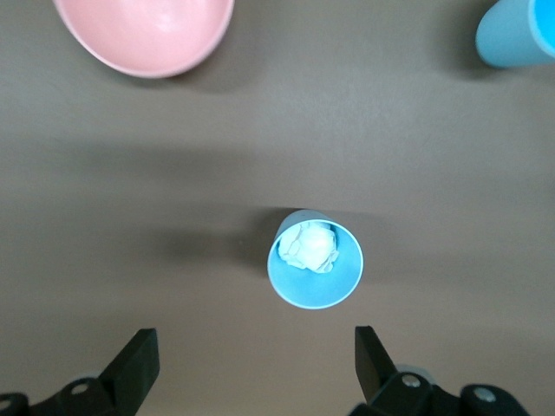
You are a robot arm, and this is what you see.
Q1. Please report how much more distance separates the camera from the surface at (495,361) than from the surface at (78,82). Round it. Reply in plain English.
A1. Approximately 8 centimetres.

Q2. Please report how much more distance separates the camera from the surface at (455,309) than from the surface at (375,27). Round it. Reply in plain English.
A2. Approximately 7 centimetres.

Q3. Please report how much more distance separates the camera from the surface at (262,235) than from the surface at (183,41). Round it. Reply in plain English.
A3. Approximately 6 centimetres.

Q4. Tell me the distance from the viewpoint to the surface at (303,211). Round it. Reply in plain English.
A4. 33 centimetres or so.

Q5. Please determine how far apart the surface at (78,82) and the surface at (455,309) are. Round it. Reply in plain English.
A5. ~45 centimetres

Q6. Could you work out the distance between the surface at (262,235) and the surface at (303,211)? Round it. Reply in plain English.
A6. Around 5 centimetres.

Q7. How much distance lies between the surface at (375,27) and the surface at (495,361), point to point? Round it. Reply in plain English.
A7. It's about 39 centimetres.

